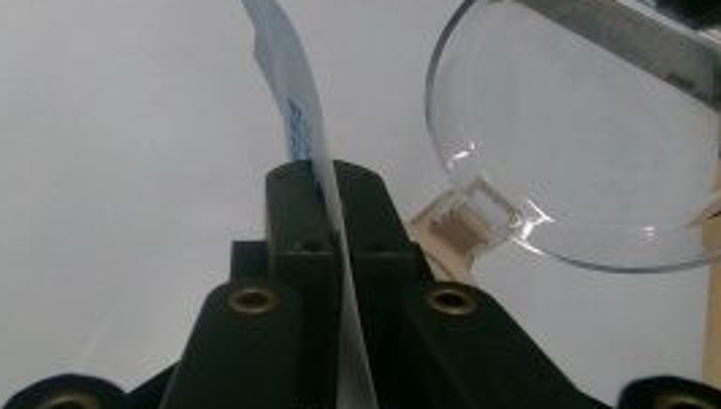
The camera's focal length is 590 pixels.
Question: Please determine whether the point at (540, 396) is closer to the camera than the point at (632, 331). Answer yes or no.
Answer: yes

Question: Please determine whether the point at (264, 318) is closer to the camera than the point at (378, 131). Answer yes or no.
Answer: yes

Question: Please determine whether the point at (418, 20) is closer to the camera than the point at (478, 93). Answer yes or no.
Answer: no

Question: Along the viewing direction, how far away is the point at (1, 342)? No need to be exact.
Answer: ~20 cm

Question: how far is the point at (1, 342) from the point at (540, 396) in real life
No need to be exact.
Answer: ~20 cm

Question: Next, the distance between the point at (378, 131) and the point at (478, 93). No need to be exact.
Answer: ~15 cm

